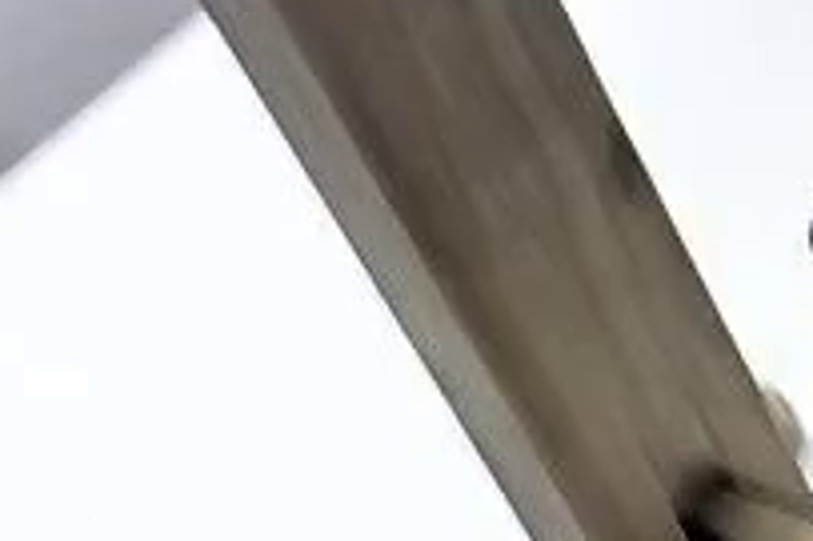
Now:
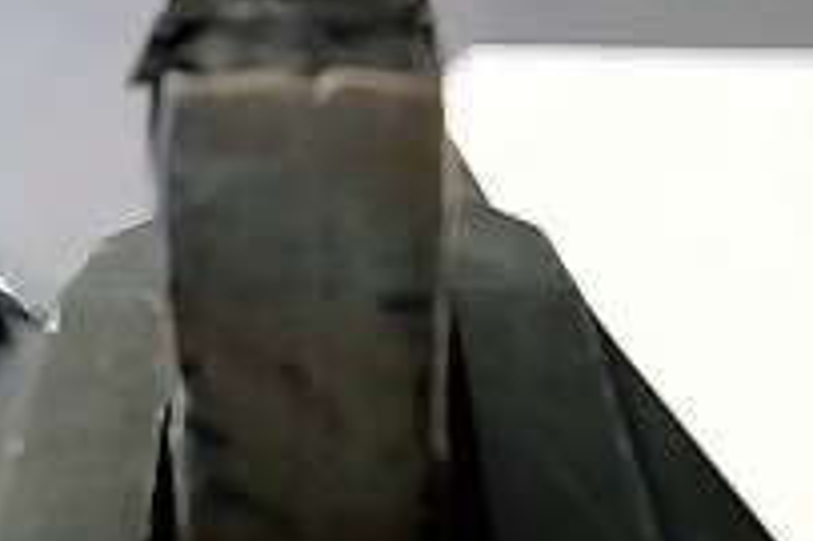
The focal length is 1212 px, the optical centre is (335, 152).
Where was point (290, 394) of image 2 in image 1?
moved
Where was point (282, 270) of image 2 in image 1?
moved
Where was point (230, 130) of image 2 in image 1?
moved
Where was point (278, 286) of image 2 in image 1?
moved
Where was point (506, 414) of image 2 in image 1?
on the gripper
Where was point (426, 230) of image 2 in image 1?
on the gripper
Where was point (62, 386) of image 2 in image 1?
on the gripper
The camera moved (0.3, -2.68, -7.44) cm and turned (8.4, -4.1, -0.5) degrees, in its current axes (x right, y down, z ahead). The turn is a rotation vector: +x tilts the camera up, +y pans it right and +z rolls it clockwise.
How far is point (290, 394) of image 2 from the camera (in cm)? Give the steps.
Match in image 1: it moved, so can't triangulate
Depth ≈ 6.2 cm
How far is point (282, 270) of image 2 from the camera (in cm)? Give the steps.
Match in image 1: it moved, so can't triangulate
Depth ≈ 6.0 cm
